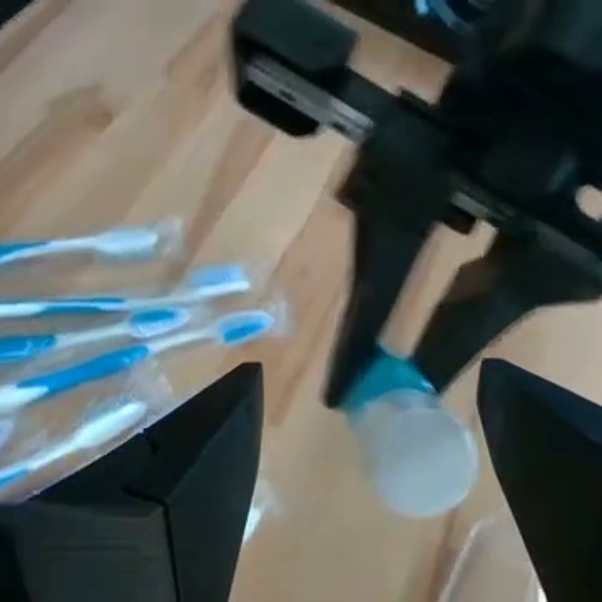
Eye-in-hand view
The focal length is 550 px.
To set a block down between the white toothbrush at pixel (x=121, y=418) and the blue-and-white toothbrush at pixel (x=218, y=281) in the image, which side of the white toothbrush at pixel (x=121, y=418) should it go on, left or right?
right
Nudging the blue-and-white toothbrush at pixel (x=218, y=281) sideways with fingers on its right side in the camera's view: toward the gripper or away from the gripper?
away from the gripper
